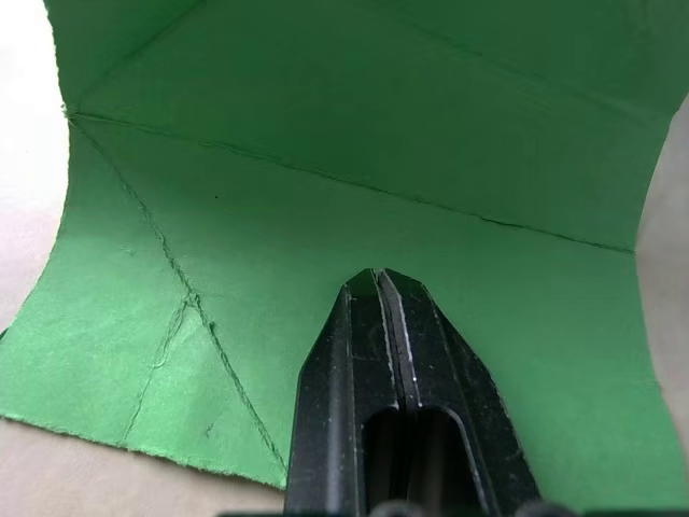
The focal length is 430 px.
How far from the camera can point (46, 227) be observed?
0.10 metres

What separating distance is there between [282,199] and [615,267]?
0.313 ft

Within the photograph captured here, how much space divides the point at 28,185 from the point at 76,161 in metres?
0.01

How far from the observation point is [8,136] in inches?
4.19

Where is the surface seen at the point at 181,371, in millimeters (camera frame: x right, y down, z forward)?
(-33, 23, 86)

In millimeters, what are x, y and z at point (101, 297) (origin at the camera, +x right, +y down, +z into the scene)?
(-54, 9, 93)

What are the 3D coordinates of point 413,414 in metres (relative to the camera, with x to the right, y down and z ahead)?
(0.009, 0.021, 0.058)

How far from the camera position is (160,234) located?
102mm

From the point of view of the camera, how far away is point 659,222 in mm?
120

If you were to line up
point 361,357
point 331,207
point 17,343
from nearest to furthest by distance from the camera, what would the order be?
point 361,357
point 17,343
point 331,207

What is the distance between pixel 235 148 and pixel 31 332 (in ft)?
0.21

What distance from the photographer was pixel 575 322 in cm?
10.7

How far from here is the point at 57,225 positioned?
0.10 metres

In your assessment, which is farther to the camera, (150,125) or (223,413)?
(150,125)

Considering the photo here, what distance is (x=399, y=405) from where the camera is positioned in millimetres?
58

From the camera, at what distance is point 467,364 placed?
2.60 inches

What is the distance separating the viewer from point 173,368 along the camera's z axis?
0.282ft

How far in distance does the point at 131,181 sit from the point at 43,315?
0.04m

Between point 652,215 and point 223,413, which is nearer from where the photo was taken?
point 223,413

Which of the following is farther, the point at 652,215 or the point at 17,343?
the point at 652,215

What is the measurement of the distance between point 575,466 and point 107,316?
0.10 metres

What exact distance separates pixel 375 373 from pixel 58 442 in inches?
2.55

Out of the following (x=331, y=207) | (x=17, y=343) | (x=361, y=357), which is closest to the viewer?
(x=361, y=357)
